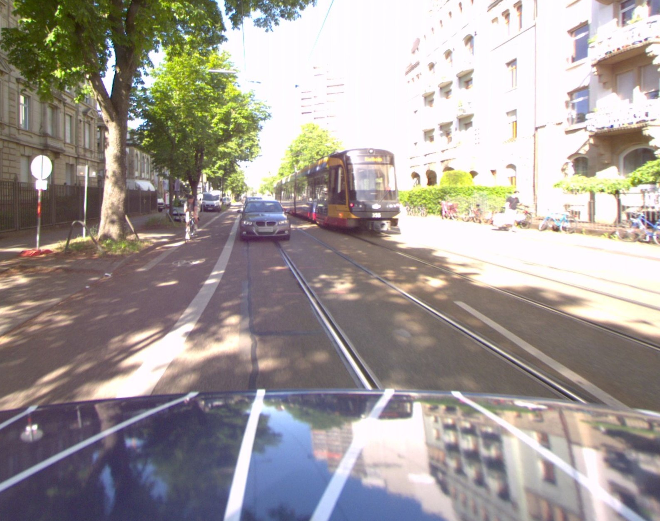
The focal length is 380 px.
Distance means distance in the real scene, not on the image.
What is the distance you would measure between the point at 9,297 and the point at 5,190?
775cm

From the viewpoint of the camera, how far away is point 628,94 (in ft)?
64.6

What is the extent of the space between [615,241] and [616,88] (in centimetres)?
1063

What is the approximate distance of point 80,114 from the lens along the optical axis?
1040 inches

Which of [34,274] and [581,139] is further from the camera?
[581,139]

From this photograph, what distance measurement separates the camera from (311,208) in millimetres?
20480

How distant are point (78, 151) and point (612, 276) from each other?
32.7m

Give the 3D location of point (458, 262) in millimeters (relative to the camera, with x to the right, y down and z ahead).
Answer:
(2976, -25, 10124)

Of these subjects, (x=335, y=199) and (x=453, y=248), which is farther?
(x=335, y=199)

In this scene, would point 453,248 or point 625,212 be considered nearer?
point 453,248

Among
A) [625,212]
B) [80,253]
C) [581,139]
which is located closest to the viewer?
[80,253]

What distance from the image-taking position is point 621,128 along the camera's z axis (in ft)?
61.7

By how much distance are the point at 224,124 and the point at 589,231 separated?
2542 centimetres

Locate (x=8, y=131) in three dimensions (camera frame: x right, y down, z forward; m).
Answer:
(-18.46, -7.17, 17.99)

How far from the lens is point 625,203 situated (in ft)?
66.9

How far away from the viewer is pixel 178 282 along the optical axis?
7.30 meters

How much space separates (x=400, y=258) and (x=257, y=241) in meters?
5.27

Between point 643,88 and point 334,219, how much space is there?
15.6 metres

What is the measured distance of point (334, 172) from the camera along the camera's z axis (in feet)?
48.6

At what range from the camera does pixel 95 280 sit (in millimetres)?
7325

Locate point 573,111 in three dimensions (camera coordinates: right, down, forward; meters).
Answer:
(13.37, -8.61, 23.29)

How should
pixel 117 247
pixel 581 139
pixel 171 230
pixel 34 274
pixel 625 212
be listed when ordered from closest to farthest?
pixel 34 274, pixel 117 247, pixel 171 230, pixel 625 212, pixel 581 139

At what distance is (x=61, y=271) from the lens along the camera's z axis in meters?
7.58
